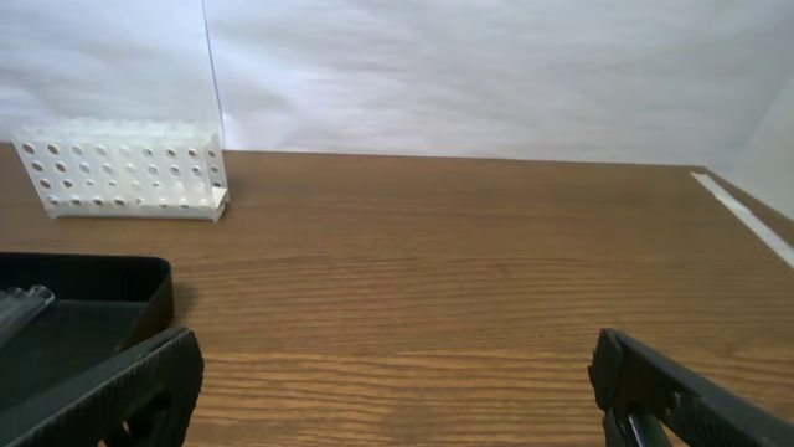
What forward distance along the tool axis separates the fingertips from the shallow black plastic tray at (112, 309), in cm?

Roughly 17.9 centimetres

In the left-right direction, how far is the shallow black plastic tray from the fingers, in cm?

23.3 centimetres left

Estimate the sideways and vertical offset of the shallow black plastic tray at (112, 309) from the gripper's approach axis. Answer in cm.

23.3 centimetres left and 14.0 centimetres down

